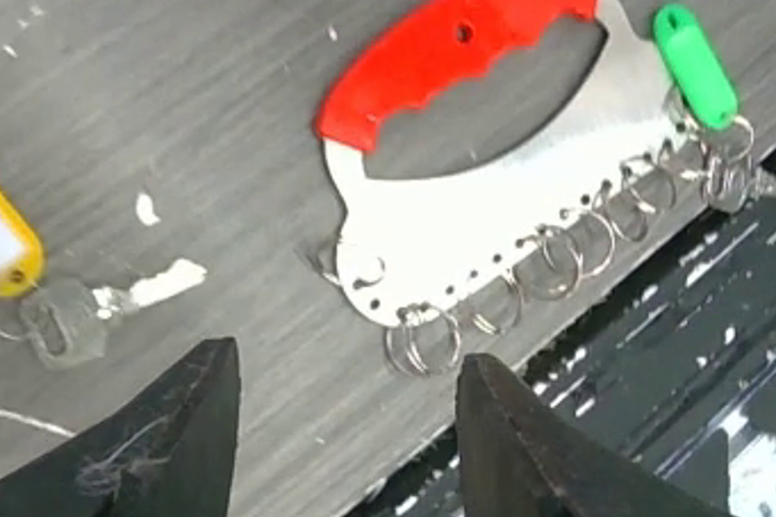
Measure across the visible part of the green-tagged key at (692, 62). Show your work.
Real size ≈ 4.9 cm
Edge pixels: (662, 7), (726, 125)
Size in pixels = √((726 - 662)² + (125 - 7)²) = 134 px
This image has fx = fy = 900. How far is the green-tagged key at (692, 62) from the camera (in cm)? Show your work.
Depth = focal length · real size / size in pixels = 900 · 4.9 / 134 = 32.9 cm
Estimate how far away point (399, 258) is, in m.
0.288
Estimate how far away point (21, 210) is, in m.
0.248
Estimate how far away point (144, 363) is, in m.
0.262
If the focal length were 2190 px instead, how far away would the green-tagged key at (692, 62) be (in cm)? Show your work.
Depth = focal length · real size / size in pixels = 2190 · 4.9 / 134 = 80.1 cm
